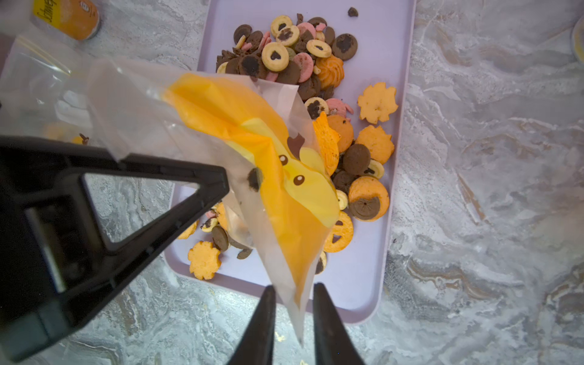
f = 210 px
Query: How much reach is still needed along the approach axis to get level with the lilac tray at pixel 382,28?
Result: 23.6cm
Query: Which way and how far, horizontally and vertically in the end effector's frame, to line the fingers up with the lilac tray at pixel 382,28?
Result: right 10.6cm; up 12.9cm
